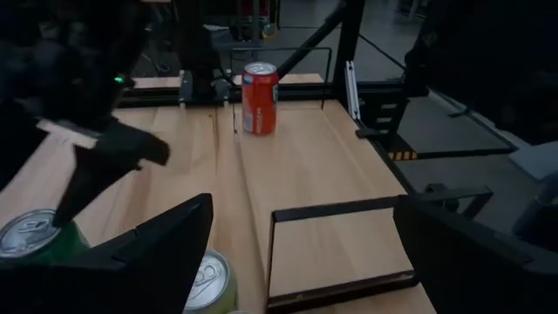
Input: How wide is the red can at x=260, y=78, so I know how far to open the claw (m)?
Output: The red can at x=260, y=78 is approximately 0.062 m in width.
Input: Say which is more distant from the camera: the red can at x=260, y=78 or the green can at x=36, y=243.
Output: Out of the red can at x=260, y=78 and the green can at x=36, y=243, the one further from the camera is the red can.
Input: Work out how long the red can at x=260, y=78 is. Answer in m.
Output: At full length, the red can at x=260, y=78 measures close to 0.132 m.
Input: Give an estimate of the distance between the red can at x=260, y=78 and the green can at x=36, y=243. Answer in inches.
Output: The real-world distance between the red can at x=260, y=78 and the green can at x=36, y=243 is approximately 14.5 in.
